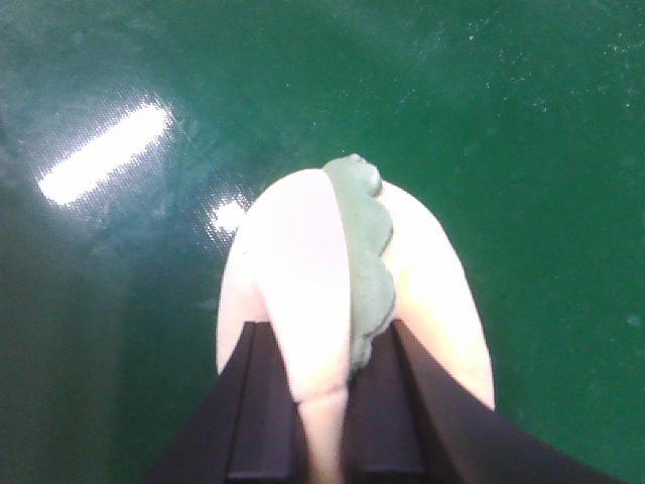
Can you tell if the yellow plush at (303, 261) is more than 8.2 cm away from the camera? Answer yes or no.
yes
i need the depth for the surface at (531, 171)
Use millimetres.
206 mm
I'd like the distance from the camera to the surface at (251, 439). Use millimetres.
77 mm
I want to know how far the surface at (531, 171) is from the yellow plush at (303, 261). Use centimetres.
13.8 cm
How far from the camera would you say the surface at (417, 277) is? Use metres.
0.139 m
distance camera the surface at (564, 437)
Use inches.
7.1 in
